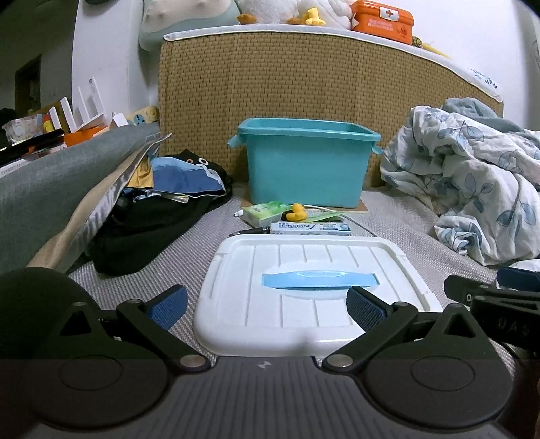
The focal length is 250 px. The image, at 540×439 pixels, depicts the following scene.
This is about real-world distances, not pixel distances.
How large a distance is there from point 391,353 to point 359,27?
2.661 feet

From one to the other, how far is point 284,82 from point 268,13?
0.830 ft

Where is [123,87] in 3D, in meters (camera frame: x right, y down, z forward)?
(-0.428, -0.410, 0.577)

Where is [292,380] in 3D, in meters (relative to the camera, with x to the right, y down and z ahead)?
(0.006, 0.038, 0.054)

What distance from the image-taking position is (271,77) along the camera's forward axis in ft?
1.84

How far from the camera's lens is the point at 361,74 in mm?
549

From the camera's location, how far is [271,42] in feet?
1.72

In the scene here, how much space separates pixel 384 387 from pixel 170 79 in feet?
2.37

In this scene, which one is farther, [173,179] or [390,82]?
[390,82]

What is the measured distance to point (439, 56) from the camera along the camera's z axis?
507 millimetres

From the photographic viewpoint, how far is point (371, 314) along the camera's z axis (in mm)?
96

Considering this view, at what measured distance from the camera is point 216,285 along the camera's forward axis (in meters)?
0.26

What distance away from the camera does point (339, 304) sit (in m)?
0.24

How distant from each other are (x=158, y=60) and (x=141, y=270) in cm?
73.8

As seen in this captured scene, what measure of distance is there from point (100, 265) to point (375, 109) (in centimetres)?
69.5

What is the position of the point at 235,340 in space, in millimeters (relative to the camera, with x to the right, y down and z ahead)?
(-26, 96, 196)

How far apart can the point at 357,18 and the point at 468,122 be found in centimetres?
46.5

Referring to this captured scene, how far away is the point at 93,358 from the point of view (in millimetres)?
51

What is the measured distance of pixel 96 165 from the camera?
1.132 feet

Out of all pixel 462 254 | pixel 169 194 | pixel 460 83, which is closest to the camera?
pixel 462 254

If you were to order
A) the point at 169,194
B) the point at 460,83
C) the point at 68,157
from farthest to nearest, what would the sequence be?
the point at 460,83, the point at 169,194, the point at 68,157

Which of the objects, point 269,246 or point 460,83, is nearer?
point 269,246

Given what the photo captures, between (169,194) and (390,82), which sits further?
(390,82)
